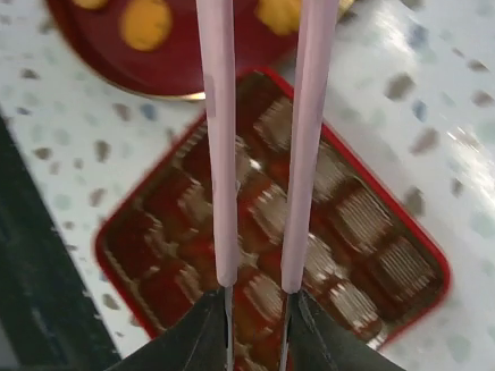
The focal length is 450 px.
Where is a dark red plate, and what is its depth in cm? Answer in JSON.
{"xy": [168, 70], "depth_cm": 35.2}
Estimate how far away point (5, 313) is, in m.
0.435
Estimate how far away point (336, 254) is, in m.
0.309
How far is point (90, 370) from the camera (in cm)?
40.4
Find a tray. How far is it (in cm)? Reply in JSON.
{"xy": [378, 273], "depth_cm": 30.2}
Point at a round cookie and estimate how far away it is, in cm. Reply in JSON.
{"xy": [145, 24], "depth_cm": 35.0}
